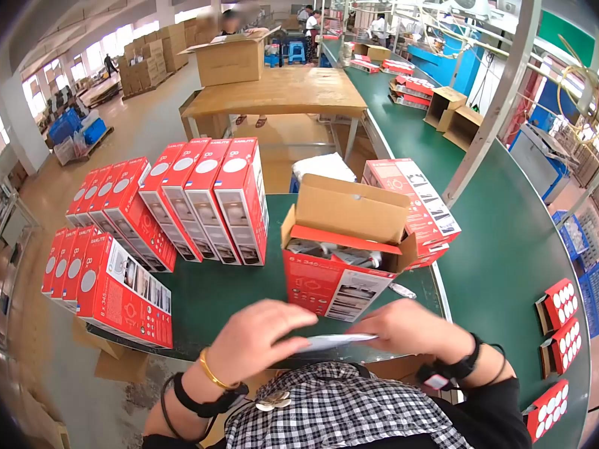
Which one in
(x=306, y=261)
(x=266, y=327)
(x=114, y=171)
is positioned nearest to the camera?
(x=266, y=327)

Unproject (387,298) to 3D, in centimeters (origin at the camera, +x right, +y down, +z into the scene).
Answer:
(25.8, 21.7, 61.5)

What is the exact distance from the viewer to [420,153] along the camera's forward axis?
135.2 centimetres

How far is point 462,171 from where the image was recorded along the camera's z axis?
50.9 centimetres

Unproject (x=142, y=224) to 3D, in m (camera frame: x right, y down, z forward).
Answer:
(-0.402, -0.002, 0.487)

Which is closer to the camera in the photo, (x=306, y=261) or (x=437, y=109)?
(x=306, y=261)

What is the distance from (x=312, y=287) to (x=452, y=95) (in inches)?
63.30

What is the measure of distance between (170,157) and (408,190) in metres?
0.657

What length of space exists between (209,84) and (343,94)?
3.671 feet

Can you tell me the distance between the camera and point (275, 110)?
1349 mm

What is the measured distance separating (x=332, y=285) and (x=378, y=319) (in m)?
0.150

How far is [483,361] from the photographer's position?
198 millimetres

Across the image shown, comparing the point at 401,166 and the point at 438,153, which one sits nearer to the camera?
the point at 401,166

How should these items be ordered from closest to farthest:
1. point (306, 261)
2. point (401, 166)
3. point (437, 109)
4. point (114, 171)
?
point (306, 261)
point (114, 171)
point (401, 166)
point (437, 109)

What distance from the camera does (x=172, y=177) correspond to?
1.453ft

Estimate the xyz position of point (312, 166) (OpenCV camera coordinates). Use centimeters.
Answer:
(7.3, -31.8, 124.0)

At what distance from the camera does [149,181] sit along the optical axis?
43.9 cm

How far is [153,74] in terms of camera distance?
3670 mm

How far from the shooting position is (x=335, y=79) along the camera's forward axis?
1624mm

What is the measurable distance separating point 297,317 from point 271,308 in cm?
3.3

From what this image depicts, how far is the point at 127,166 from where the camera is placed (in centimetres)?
47.2

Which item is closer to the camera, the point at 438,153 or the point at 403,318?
the point at 403,318

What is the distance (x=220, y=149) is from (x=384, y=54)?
2.772 m
